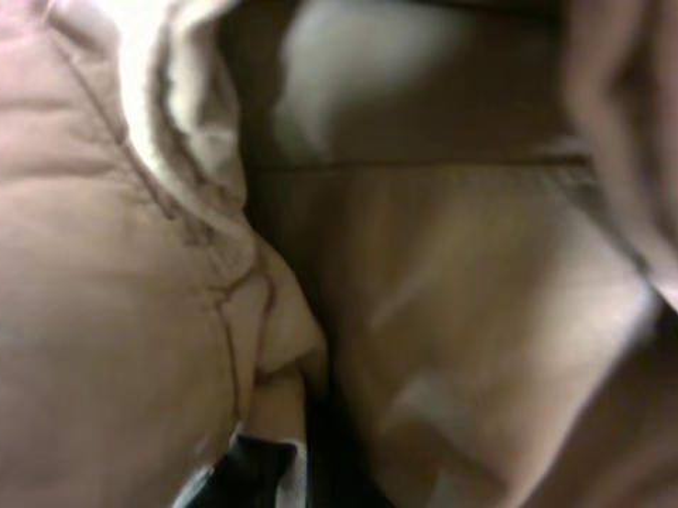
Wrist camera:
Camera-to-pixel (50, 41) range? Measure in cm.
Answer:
~9.6 cm
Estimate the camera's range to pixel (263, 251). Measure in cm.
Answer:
~10.2 cm
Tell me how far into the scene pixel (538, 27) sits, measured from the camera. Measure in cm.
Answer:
~11.2 cm
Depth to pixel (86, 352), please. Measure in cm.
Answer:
~9.4 cm
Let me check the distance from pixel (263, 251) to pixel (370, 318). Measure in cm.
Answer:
~2.8 cm
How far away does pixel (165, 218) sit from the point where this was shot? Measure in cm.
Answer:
~9.7 cm
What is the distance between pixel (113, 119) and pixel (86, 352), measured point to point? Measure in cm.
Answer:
~5.1 cm
